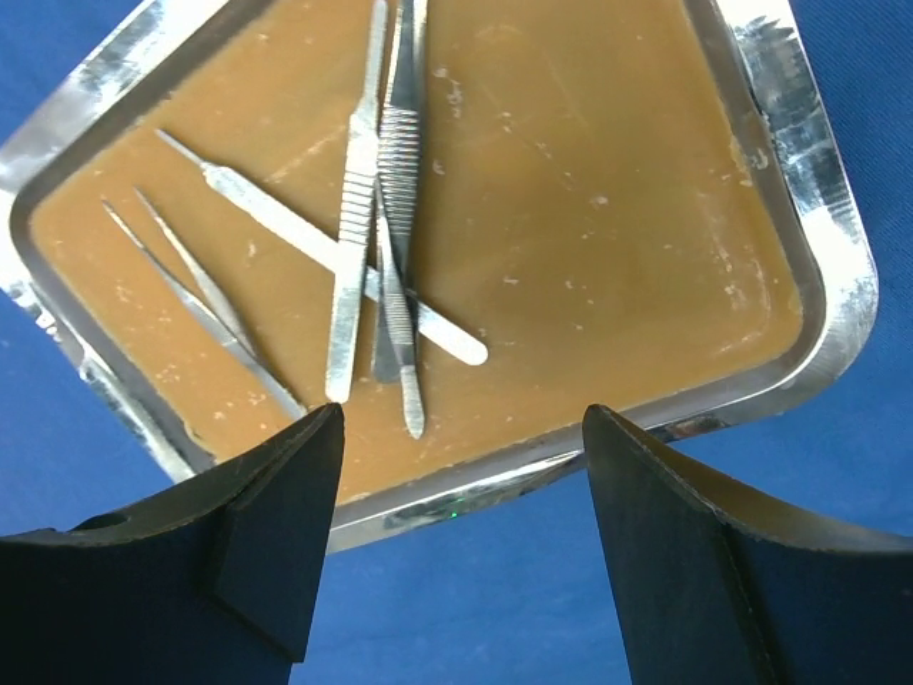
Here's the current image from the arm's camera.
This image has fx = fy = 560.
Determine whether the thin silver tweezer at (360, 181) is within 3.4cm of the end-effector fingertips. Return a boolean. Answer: False
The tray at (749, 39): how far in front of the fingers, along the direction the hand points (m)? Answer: 0.055m along the approach axis.
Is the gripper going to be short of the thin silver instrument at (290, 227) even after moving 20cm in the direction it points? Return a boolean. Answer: False
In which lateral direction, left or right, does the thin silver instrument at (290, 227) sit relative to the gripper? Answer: Left, as far as I can tell.
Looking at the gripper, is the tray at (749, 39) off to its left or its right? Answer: Right, as far as I can tell.
